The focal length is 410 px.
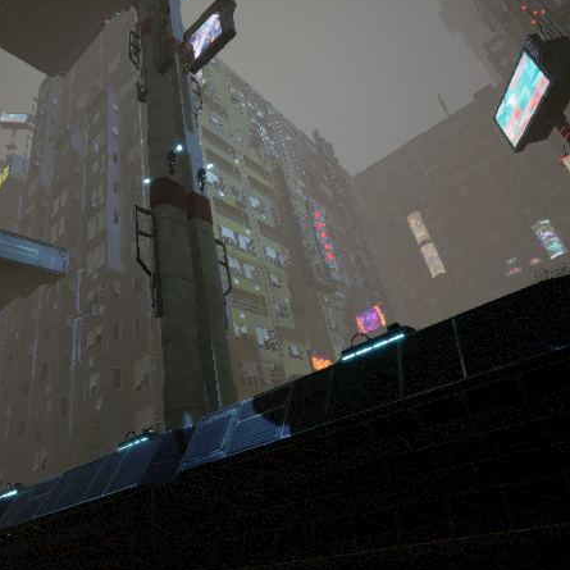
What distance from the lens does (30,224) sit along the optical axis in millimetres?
38731

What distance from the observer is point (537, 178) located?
56916 millimetres

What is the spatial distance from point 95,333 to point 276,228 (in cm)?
2187

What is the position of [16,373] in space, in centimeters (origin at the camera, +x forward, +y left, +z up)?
(3221, 2076, -671)

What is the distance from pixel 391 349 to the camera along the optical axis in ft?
16.0

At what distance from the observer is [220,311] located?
12.4m

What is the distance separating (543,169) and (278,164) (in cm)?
3758

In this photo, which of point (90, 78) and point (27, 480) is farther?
point (90, 78)

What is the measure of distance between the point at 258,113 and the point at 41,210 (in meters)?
29.2

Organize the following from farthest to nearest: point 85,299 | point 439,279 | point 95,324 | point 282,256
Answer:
1. point 439,279
2. point 282,256
3. point 85,299
4. point 95,324

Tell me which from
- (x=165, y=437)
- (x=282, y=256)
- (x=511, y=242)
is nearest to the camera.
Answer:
(x=165, y=437)

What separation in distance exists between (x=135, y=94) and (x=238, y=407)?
121 feet

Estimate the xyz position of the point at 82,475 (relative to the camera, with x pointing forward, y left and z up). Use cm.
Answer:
(790, 377, -353)

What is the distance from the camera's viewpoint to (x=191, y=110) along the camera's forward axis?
52.9ft

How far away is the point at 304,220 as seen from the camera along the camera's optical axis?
45.9 m

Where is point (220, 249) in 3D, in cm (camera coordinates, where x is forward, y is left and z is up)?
(3355, 523, 305)

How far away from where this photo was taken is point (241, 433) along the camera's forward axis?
558cm

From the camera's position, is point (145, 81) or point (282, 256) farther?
point (282, 256)

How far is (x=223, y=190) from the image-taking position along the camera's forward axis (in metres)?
38.1

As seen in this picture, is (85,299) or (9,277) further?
(85,299)

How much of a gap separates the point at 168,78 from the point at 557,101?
14.3 meters

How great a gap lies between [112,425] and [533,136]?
24856 millimetres

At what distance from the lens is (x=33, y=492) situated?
8882mm
